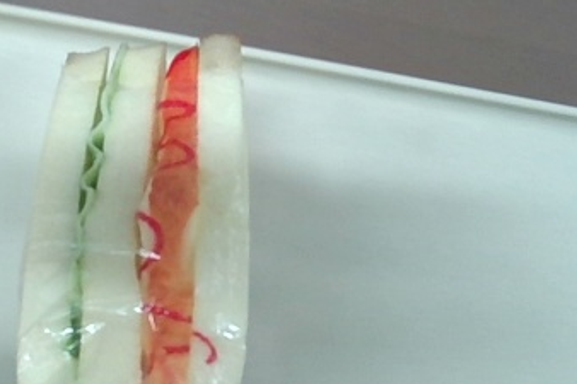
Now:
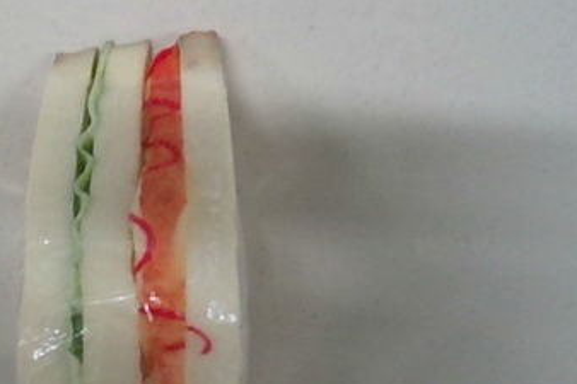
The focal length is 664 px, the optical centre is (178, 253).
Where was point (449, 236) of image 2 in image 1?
[447, 347]
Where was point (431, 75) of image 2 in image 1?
[439, 239]
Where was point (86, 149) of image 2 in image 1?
moved
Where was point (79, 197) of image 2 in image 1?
moved
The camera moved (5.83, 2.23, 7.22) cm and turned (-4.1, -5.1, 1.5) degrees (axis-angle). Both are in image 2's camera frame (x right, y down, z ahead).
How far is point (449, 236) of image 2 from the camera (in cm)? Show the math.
In image 1: (447, 347)
Lens distortion: small
Corrected for the turn = (447, 347) rotated by (4.1, 5.1, -1.5) degrees = (518, 294)
Shift in x = 518 - 449 = 69 px
Pixels from centre = 518 - 178 = 340 px
Depth = (focal length * move right - pixels from centre * move ahead) / shift = (664 * 5.83 - 340 * 7.22) / 69 = (3871.12 - 2454.8) / 69 = 1416.32 / 69 = 20.5 cm
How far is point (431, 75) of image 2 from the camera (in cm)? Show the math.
In image 1: (439, 239)
Lens distortion: small
Corrected for the turn = (439, 239) rotated by (4.1, 5.1, -1.5) degrees = (510, 182)
Shift in y = 182 - 75 = 107 px
Pixels from centre = 182 - 253 = -71 px
Depth = (focal length * move down - pixels from centre * move ahead) / shift = (664 * 2.23 - (-71) * 7.22) / 107 = (1480.72 - (-512.62)) / 107 = 1993.34 / 107 = 18.6 cm
